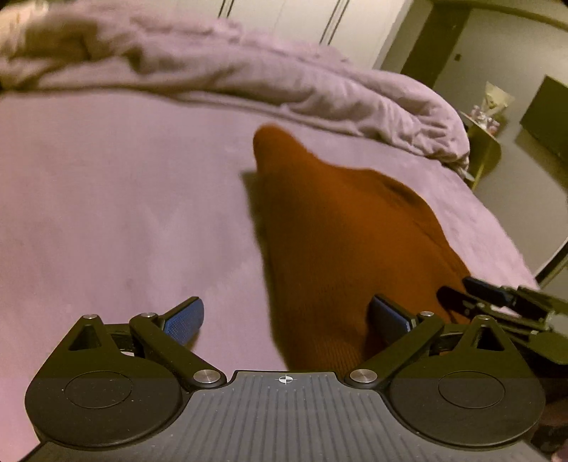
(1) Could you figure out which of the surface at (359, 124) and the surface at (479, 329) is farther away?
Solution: the surface at (359, 124)
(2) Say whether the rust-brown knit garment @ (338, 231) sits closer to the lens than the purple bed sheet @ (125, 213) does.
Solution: yes
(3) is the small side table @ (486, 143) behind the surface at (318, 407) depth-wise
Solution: yes
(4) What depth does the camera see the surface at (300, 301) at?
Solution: It's 16cm away.
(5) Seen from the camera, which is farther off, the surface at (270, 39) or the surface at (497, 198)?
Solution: The surface at (497, 198) is further away.
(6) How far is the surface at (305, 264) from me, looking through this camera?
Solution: That's 16cm.
